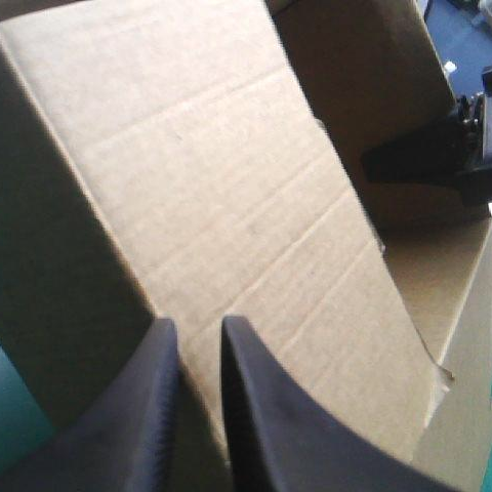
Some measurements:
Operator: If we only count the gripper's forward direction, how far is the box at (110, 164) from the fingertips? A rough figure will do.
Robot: ~0.02 m
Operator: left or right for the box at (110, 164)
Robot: left
